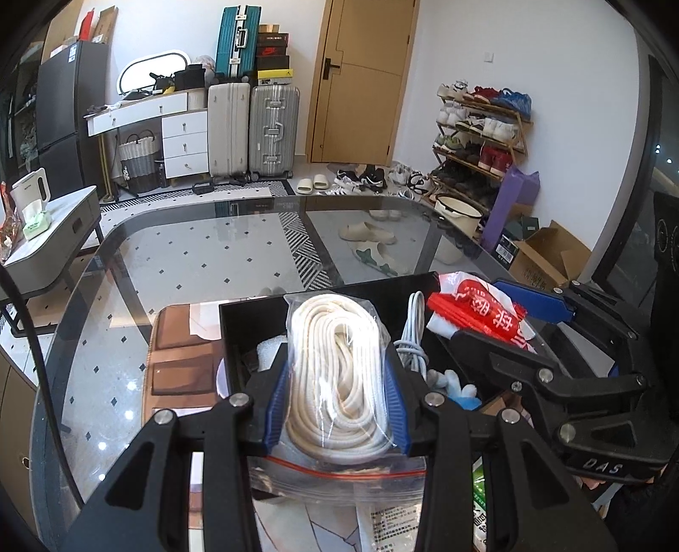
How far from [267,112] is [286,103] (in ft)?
0.47

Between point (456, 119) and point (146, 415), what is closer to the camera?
point (146, 415)

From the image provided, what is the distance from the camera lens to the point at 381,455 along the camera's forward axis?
93 mm

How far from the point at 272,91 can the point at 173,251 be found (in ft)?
5.47

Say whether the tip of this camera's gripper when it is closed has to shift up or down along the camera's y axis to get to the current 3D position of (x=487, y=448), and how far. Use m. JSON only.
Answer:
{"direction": "down", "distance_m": 0.019}

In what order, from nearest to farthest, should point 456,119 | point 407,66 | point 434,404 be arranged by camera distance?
1. point 434,404
2. point 456,119
3. point 407,66

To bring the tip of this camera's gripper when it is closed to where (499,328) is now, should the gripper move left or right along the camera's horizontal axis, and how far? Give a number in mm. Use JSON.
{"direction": "right", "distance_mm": 77}

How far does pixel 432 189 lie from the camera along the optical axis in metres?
1.77

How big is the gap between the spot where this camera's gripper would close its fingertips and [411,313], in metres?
0.08

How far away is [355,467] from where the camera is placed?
3.59 inches

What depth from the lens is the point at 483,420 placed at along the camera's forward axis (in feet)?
0.22

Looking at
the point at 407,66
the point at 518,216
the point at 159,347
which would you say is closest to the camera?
the point at 159,347

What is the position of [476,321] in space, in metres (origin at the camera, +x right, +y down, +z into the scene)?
(0.066, 0.019, 0.111)

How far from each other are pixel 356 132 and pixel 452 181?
1.19 m

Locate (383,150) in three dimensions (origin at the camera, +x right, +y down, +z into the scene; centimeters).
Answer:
(47.9, -138.9, 246.5)

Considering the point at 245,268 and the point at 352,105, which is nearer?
the point at 245,268

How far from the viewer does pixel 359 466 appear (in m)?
0.09

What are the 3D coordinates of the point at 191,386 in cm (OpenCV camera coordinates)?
(-12.1, 8.5, 17.8)

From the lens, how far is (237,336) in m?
0.17

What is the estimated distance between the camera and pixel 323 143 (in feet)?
7.37

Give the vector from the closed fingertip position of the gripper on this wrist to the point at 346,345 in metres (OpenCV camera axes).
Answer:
(0.004, -0.005, -0.011)

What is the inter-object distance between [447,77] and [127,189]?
111.14 inches

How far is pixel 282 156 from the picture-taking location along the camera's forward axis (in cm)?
174.7

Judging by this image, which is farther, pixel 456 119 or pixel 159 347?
pixel 456 119

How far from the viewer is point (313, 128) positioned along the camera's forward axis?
6.907 feet

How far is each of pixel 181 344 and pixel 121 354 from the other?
72 mm

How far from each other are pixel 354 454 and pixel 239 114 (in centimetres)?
194.5
